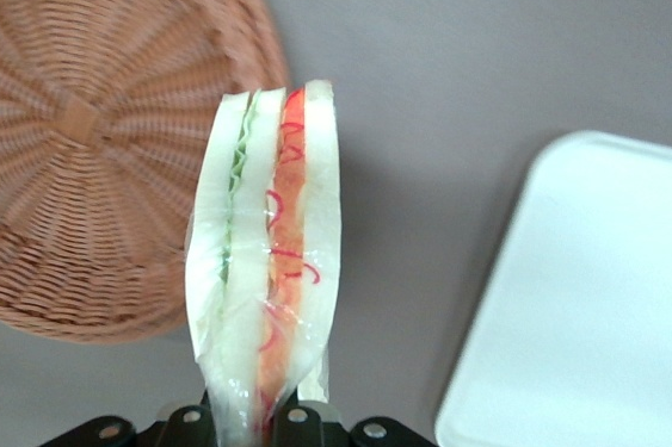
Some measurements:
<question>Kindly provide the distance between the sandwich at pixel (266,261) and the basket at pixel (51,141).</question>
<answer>Straight-line distance, the sandwich at pixel (266,261) to the basket at pixel (51,141): 25.1 cm.</answer>
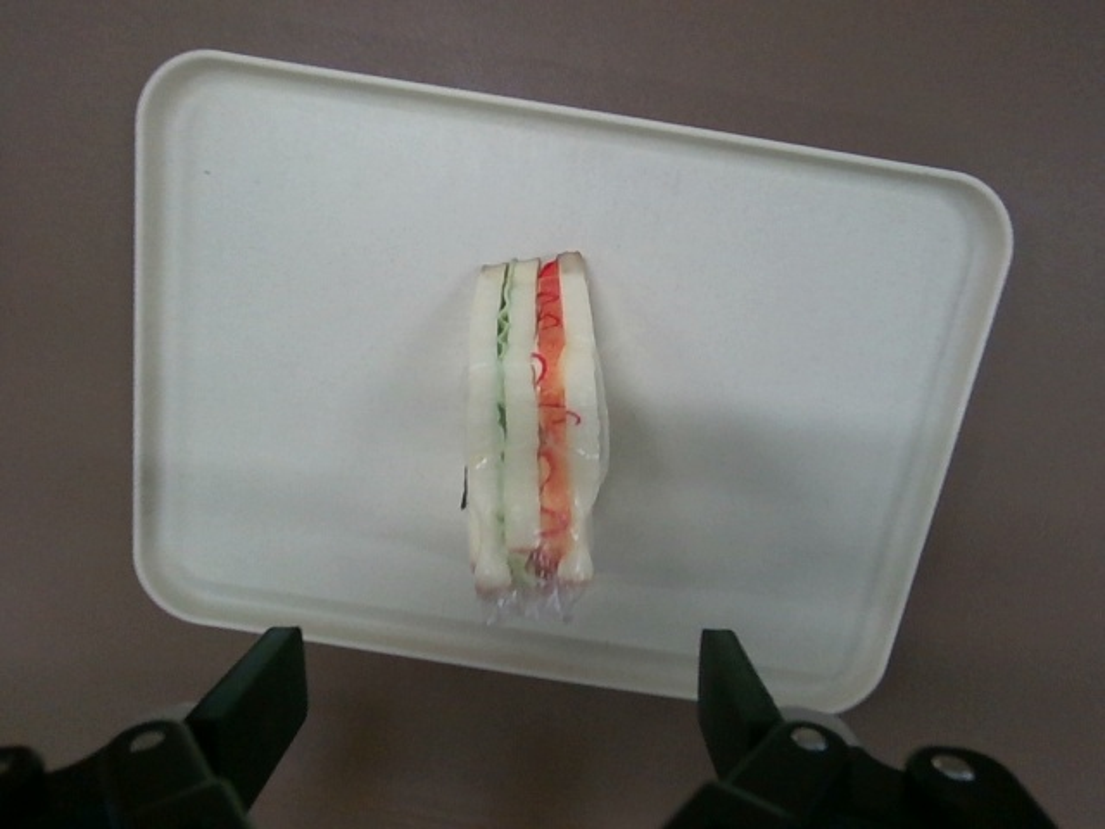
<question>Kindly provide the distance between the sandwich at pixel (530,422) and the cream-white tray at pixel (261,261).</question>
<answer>Straight-line distance, the sandwich at pixel (530,422) to the cream-white tray at pixel (261,261): 15.5 cm.</answer>
